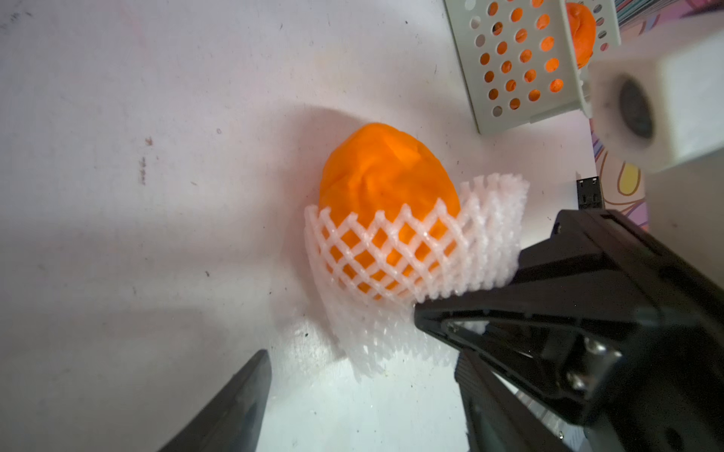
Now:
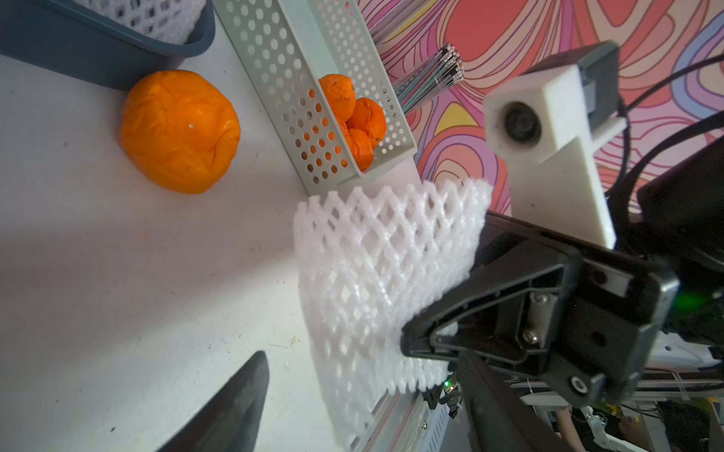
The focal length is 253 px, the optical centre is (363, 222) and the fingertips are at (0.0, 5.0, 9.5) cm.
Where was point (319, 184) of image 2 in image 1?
[500, 116]
